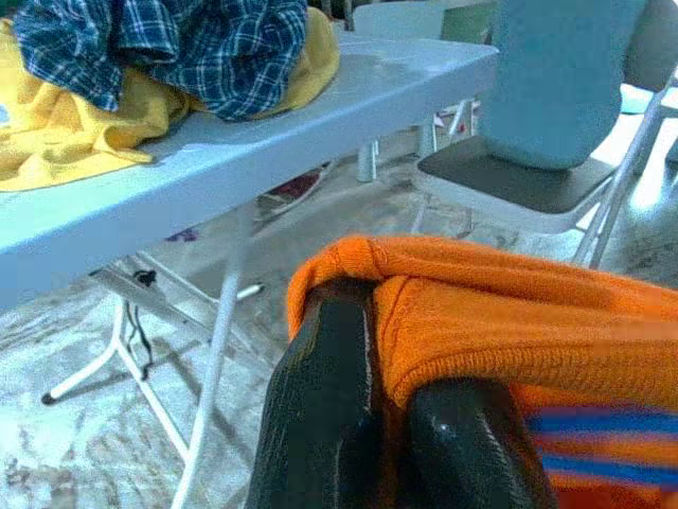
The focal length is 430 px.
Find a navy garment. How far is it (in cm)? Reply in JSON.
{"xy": [229, 52], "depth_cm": 32.4}
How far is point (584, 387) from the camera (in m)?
0.061
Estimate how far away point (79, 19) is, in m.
0.280
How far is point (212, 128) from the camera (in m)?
0.374
